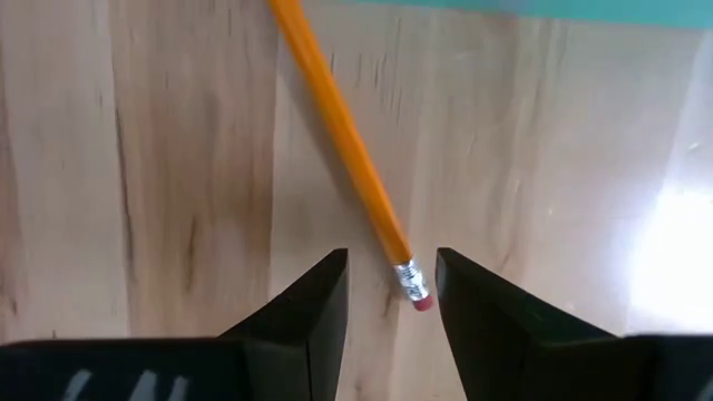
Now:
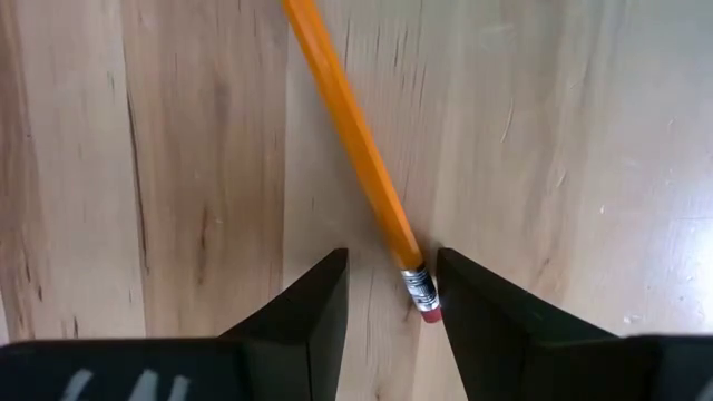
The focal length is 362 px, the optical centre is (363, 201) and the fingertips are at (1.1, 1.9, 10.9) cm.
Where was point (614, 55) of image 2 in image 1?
[557, 82]
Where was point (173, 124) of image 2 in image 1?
[162, 134]
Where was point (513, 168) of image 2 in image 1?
[477, 175]
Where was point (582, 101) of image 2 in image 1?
[533, 120]
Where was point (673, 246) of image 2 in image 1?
[607, 242]
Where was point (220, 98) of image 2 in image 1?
[210, 111]
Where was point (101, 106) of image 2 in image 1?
[88, 117]
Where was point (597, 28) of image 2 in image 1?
[543, 60]
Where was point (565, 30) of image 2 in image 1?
[518, 60]
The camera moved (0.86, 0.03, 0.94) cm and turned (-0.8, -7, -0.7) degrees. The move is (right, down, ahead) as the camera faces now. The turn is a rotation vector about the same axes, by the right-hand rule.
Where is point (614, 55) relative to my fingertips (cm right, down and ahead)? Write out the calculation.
Same point in image 1: (557, 82)
Lens distortion: small
Without the rotation = (557, 82) rotated by (0.8, 7, 0.7) degrees = (621, 70)
Parallax in y = 70 − 55 = 15 px
Pixels from centre = 70 − 201 = -131 px
Depth = (focal length × move down − pixels from centre × move ahead) / parallax = (362 × 0.03 − (-131) × 0.94) / 15 = (10.86 − (-123.14)) / 15 = 134 / 15 = 8.9 cm
Right of the camera = (x − centre x) × depth / focal length = (614 − 363) × 8.9 / 362 = 6.2 cm
Down from the camera = (y − centre y) × depth / focal length = (55 − 201) × 8.9 / 362 = -3.6 cm
From the fingertips = (right, down, depth) − fingertips = (6.2, -3.6, 8.9) − (1.1, 1.9, 10.9) = (5.1, -5.5, -2.0) cm
Would the fingertips close on that exact spot? no
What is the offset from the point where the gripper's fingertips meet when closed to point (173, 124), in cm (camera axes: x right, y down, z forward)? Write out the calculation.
Same point in image 1: (162, 134)
Lens distortion: small
Without the rotation = (162, 134) rotated by (0.8, 7, 0.7) degrees = (217, 131)
Parallax in x = 217 − 173 = 44 px
Pixels from centre = 217 − 363 = -146 px
Depth = (focal length × move right − pixels from centre × move ahead) / parallax = (362 × 0.86 − (-146) × 0.94) / 44 = (311.32 − (-137.24)) / 44 = 448.56 / 44 = 10.2 cm
Right of the camera = (x − centre x) × depth / focal length = (173 − 363) × 10.2 / 362 = -5.4 cm
Down from the camera = (y − centre y) × depth / focal length = (124 − 201) × 10.2 / 362 = -2.2 cm
From the fingertips = (right, down, depth) − fingertips = (-5.4, -2.2, 10.2) − (1.1, 1.9, 10.9) = (-6.5, -4.1, -0.7) cm
Would the fingertips close on that exact spot? no
